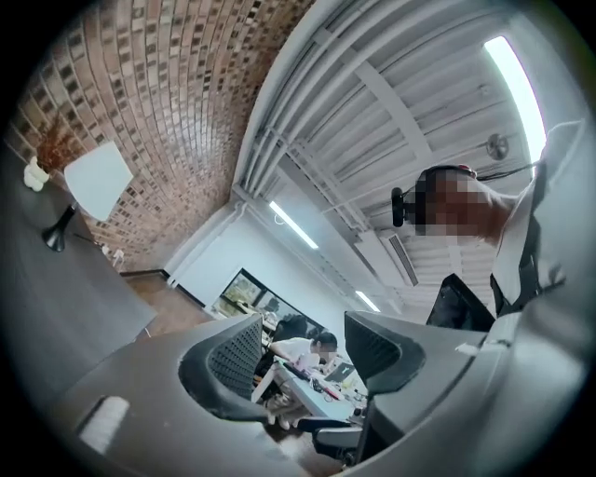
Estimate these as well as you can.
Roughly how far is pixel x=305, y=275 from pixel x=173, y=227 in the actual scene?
328.7 cm.
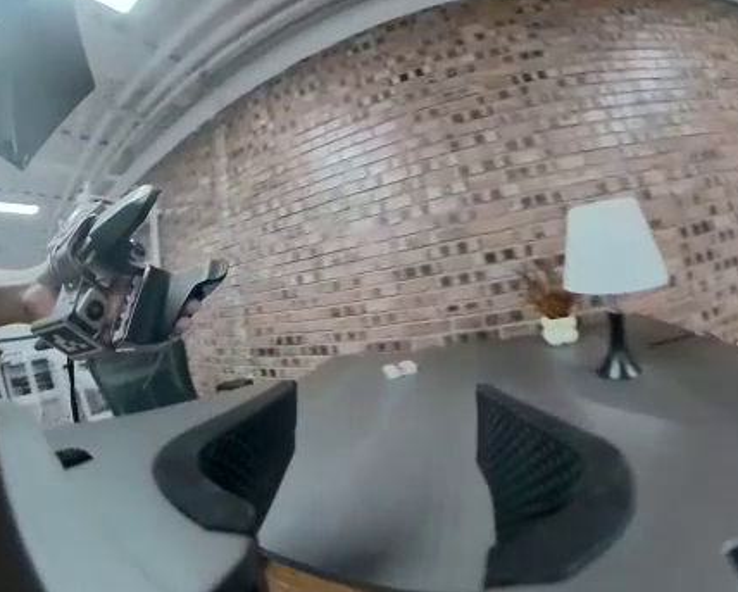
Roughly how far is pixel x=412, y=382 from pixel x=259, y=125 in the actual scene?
160.2 cm.
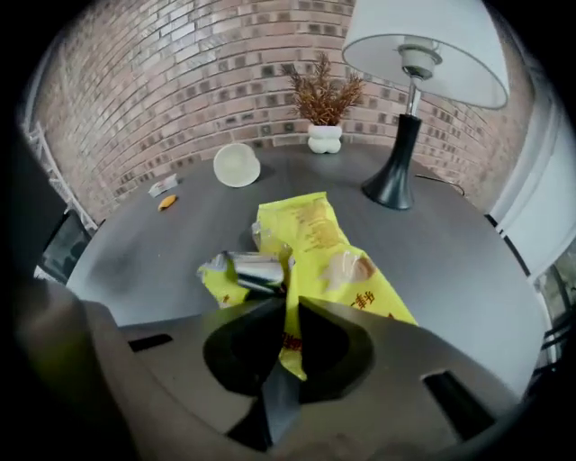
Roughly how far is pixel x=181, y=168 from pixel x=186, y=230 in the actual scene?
47.1 cm.
